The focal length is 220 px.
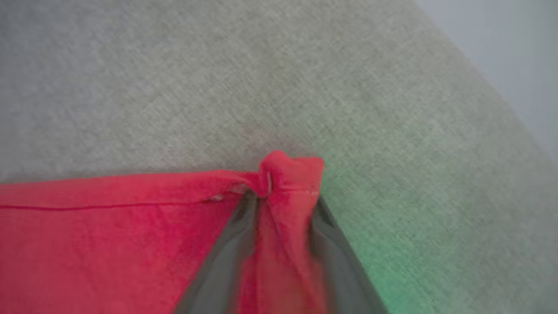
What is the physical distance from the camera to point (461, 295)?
0.340 ft

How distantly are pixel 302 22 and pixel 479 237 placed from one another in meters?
0.143

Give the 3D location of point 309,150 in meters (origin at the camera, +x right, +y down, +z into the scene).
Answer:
(0.015, -0.003, 0.104)

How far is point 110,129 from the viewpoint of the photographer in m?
0.098

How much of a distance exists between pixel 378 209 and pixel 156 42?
0.135 meters

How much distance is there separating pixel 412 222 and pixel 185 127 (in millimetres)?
119

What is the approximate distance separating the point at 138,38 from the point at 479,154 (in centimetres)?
18.4

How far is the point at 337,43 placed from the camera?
0.360 feet

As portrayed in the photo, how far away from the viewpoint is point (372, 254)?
10.2cm

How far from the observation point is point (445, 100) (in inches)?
4.43

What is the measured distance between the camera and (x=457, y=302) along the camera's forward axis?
0.338ft

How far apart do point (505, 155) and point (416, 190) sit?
0.058 meters

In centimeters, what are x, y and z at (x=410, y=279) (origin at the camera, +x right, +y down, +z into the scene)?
(6.4, 5.9, 10.3)

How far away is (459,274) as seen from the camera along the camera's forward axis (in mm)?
105

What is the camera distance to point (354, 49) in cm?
11.0

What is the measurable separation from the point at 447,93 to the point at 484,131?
0.095 feet

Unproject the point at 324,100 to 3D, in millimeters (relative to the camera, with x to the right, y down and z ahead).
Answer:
(23, -28, 107)

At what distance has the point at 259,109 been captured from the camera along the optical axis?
10.4cm
